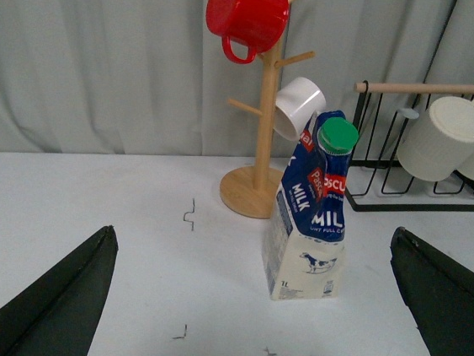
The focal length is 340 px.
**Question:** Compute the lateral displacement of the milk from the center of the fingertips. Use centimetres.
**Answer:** For the milk: 7.7 cm right.

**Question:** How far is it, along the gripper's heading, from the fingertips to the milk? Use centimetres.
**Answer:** Looks like 16.2 cm.

